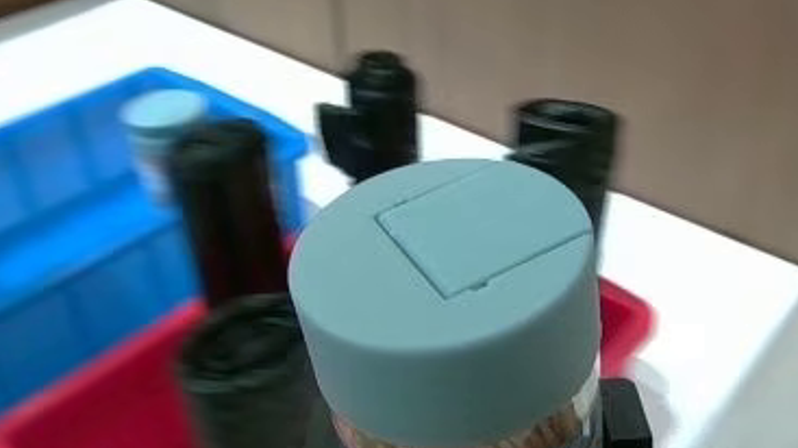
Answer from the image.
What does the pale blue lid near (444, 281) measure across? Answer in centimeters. 4.1 cm
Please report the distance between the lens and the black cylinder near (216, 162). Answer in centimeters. 33.3 cm
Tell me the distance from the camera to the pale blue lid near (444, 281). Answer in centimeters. 11.5 cm
